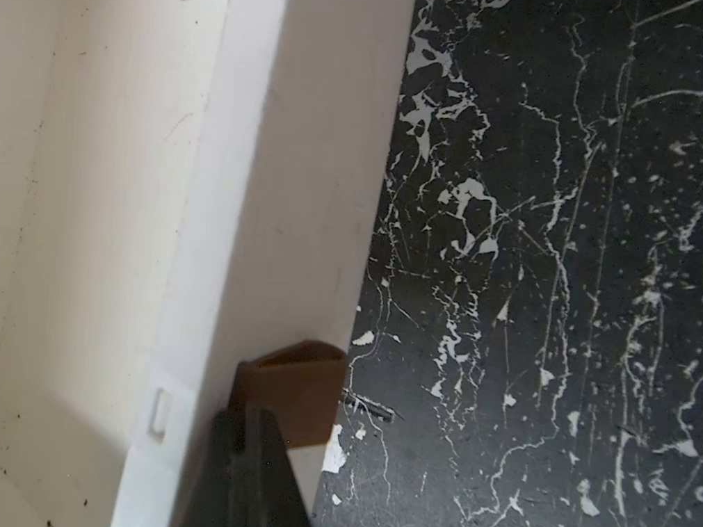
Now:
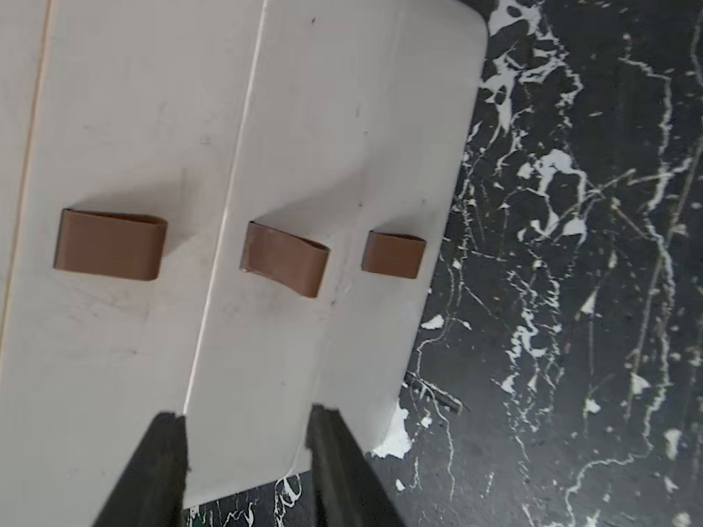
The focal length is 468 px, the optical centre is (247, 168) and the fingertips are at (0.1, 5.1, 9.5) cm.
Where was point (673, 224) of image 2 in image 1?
[566, 241]
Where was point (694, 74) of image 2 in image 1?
[576, 120]
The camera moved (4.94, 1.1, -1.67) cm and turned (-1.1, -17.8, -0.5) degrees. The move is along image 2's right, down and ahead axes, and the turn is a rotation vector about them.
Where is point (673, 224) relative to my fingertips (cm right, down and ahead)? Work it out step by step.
In image 1: (566, 241)
Lens distortion: small
With the camera's turn undone = (566, 241) rotated by (1.1, 17.8, 0.5) degrees = (845, 260)
Shift in x = 845 - 673 = 172 px
Pixels from centre = 845 - 247 = 598 px
Depth = (focal length * move right - pixels from centre * move ahead) / shift = (468 * 4.94 - 598 * (-1.67)) / 172 = (2311.92 - (-998.66)) / 172 = 3310.58 / 172 = 19.2 cm
Right of the camera ≈ 17.6 cm
Down from the camera ≈ 2.1 cm
From the fingertips = (right, down, depth) - fingertips = (17.6, 2.1, 19.2) - (0.1, 5.1, 9.5) = (17.5, -3.0, 9.7) cm
Between the fingers? no
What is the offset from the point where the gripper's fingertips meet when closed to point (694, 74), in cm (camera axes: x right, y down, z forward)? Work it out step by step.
In image 1: (576, 120)
Lens distortion: small
With the camera's turn undone = (576, 120) rotated by (1.1, 17.8, 0.5) degrees = (868, 97)
Shift in x = 868 - 694 = 174 px
Pixels from centre = 868 - 247 = 621 px
Depth = (focal length * move right - pixels from centre * move ahead) / shift = (468 * 4.94 - 621 * (-1.67)) / 174 = (2311.92 - (-1037.07)) / 174 = 3348.99 / 174 = 19.2 cm
Right of the camera ≈ 18.4 cm
Down from the camera ≈ -3.6 cm
From the fingertips = (right, down, depth) - fingertips = (18.4, -3.6, 19.2) - (0.1, 5.1, 9.5) = (18.3, -8.7, 9.7) cm
Between the fingers? no
